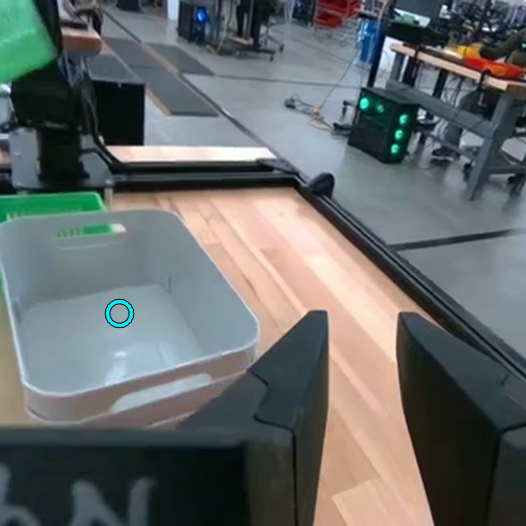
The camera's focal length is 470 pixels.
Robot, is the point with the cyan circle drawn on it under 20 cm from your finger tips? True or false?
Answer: false
